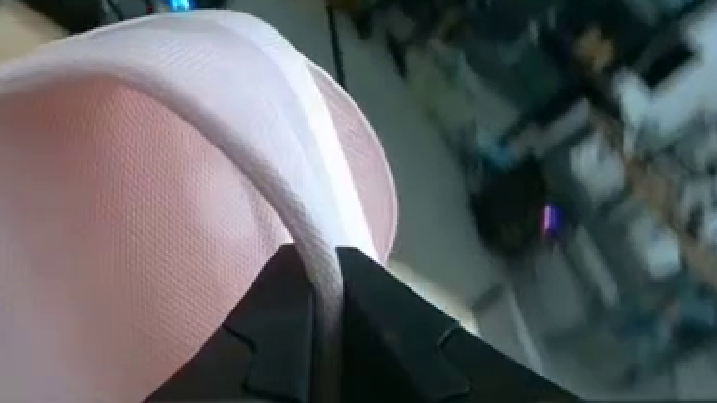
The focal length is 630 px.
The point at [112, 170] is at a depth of 6.0 inches.
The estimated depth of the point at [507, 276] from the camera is 145.0 inches.
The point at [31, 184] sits 5.7 inches from the camera.
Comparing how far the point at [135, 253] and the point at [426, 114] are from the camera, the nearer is the point at [135, 253].
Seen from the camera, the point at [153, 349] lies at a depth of 6.3 inches.
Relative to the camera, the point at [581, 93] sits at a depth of 168.1 inches.
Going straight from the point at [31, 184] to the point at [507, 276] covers 144.7 inches.
